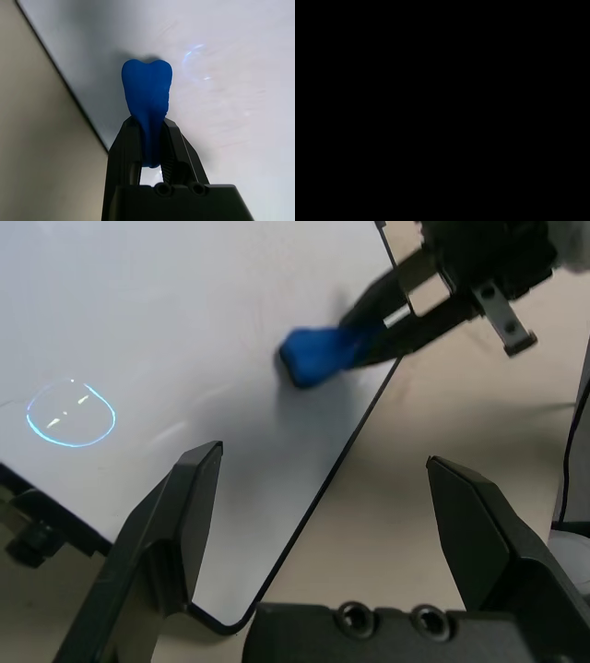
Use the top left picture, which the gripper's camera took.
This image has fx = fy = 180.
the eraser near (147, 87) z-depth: 12cm.
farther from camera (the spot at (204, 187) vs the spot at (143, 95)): The spot at (143, 95).
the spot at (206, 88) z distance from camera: 15cm.
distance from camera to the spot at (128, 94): 12cm.
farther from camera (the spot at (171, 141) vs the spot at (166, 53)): The spot at (166, 53).
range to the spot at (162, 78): 12cm.
